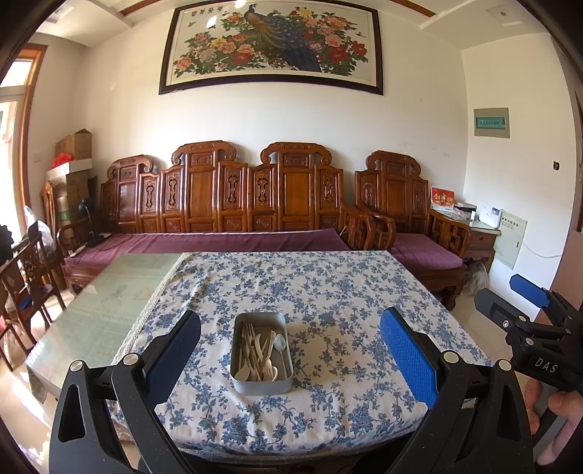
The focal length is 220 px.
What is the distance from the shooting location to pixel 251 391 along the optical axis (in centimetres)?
36.7

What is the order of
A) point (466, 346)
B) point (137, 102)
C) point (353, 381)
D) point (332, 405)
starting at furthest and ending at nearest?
point (137, 102) → point (466, 346) → point (353, 381) → point (332, 405)

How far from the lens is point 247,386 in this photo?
36.0 centimetres

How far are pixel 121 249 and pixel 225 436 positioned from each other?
4.748ft

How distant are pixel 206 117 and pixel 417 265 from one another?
1.798 meters

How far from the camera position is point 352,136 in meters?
1.565

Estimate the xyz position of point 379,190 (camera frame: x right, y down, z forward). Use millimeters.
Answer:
(702, -460, 1645)

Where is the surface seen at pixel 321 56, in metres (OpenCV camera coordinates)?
(0.236, -1.502, 1.271)

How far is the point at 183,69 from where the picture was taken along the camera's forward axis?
3.984 ft

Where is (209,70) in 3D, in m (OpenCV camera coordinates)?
(-0.640, -1.388, 1.257)

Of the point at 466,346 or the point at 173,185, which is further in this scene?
the point at 173,185

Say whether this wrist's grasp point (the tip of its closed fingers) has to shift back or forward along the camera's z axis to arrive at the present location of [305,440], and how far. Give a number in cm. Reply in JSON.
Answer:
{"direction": "forward", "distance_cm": 15.6}

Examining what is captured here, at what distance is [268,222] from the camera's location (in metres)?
1.630

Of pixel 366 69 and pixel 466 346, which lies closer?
pixel 466 346

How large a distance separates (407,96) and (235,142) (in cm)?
153.1

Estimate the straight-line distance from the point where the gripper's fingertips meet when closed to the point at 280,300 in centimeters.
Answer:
57.2

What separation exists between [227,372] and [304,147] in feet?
5.017

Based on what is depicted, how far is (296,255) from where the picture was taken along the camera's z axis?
998 mm

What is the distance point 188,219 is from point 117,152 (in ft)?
3.321

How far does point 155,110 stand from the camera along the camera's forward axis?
1.341 metres

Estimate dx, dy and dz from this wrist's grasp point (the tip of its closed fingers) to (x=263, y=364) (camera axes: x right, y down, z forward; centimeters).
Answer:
(-6.0, 21.6, 30.6)

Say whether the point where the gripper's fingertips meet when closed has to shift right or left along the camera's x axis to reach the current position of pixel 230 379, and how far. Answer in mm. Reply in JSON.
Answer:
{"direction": "left", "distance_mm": 130}

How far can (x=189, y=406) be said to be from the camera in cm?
32.7

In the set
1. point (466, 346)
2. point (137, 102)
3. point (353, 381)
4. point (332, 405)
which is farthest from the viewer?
point (137, 102)

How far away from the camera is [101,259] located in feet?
3.516

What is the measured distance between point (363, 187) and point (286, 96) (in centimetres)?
93.3
